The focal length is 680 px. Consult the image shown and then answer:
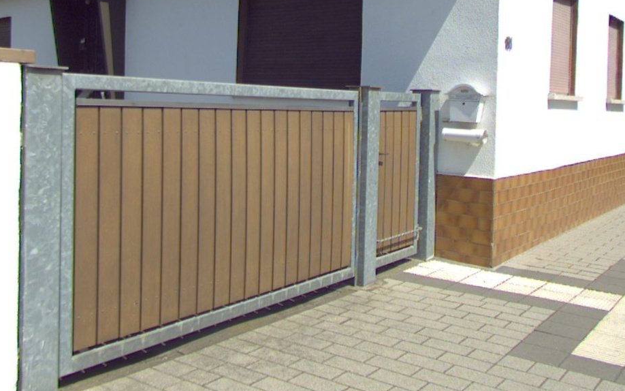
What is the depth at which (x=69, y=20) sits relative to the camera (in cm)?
991

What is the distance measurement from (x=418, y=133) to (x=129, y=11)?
4989mm

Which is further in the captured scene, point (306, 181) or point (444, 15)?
point (444, 15)

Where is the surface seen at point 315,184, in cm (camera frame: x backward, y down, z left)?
(-524, -9, -1)

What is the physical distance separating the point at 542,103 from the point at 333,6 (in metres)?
2.54

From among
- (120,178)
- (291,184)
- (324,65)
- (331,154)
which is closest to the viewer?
(120,178)

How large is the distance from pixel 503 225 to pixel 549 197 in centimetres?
147

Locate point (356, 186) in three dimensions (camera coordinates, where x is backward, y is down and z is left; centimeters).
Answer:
(-575, -7, -35)

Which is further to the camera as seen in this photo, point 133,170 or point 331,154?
point 331,154

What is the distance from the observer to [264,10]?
822cm

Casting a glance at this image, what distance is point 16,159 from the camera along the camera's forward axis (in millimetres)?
3065

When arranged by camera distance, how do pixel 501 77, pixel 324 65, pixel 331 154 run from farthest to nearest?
pixel 324 65, pixel 501 77, pixel 331 154

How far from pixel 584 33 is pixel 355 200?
16.8 ft

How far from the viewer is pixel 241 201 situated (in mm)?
4502

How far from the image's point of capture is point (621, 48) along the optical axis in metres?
11.1

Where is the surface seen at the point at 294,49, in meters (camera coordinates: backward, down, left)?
(-7.98, -1.68, 0.22)

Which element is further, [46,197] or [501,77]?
[501,77]

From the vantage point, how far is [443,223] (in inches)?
275

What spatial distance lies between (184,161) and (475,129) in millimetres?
3505

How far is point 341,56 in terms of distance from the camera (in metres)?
7.61

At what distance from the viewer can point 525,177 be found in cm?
723

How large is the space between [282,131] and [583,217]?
5867 mm

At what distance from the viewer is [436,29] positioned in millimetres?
6876
